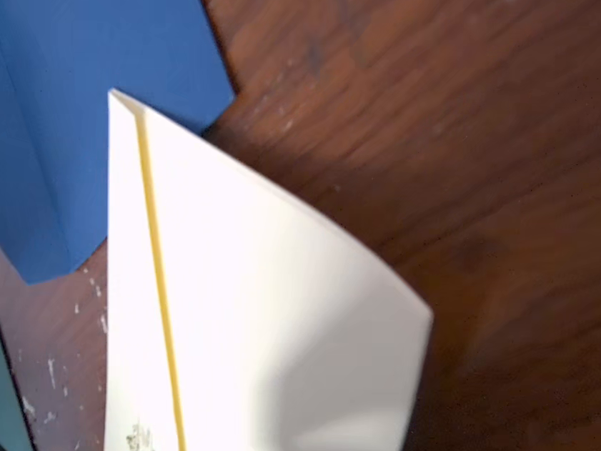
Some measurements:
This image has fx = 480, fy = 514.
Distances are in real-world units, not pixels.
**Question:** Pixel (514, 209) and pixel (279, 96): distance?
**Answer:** approx. 2 inches

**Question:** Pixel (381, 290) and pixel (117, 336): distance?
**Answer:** approx. 4 inches

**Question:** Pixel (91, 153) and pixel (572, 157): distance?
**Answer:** approx. 6 inches

